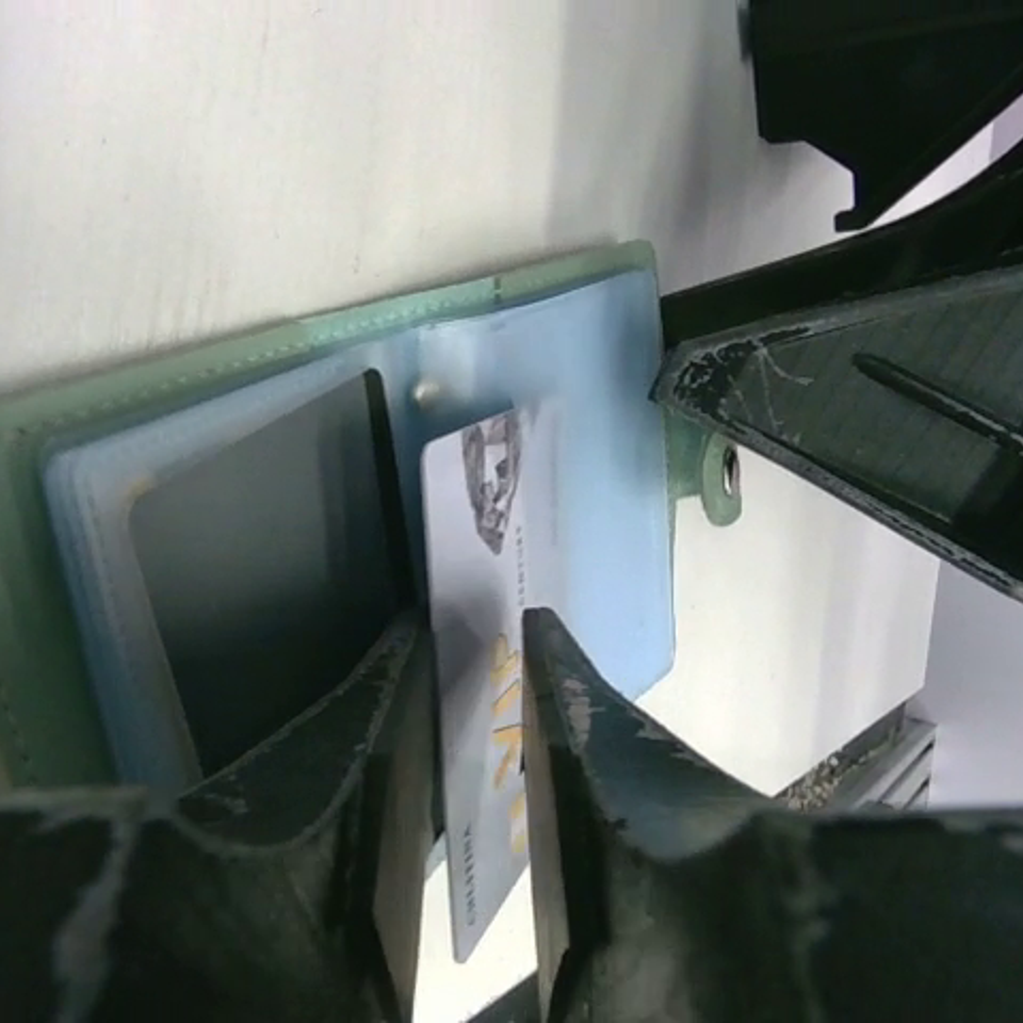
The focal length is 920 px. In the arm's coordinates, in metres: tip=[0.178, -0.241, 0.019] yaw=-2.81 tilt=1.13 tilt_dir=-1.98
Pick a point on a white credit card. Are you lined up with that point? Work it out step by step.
White credit card: at (489, 467)
Spot straight below the gripper: (475, 629)
Gap right in the picture ≈ 0.001 m
Gap up in the picture ≈ 0.026 m
Picture right, in the arm's axes = (cos(yaw), sin(yaw)) = (cos(-2.81), sin(-2.81)) = (-0.946, -0.326)
Picture up, in the arm's axes = (-sin(yaw), cos(yaw)) = (0.326, -0.946)
Move = gap right * picture right + gap up * picture up = 0.001 * (-0.946, -0.326) + 0.026 * (0.326, -0.946) = (0.008, -0.025) m
New position = tip + move = (0.178, -0.241) + (0.008, -0.025) = (0.186, -0.266) m
Length of the move = sqrt(0.008^2 + (-0.025)^2) = 0.026 m
Lined up (within 0.02 m)? 0.026 >= 0.02, so no
